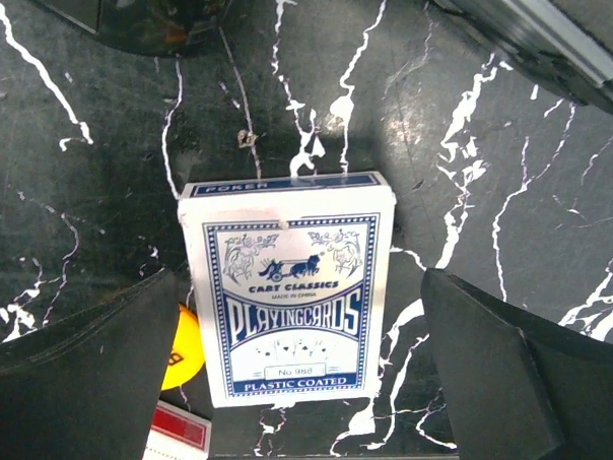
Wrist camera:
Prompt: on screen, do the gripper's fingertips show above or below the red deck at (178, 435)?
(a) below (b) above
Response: (b) above

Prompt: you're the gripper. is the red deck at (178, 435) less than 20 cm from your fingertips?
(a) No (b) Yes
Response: (b) Yes

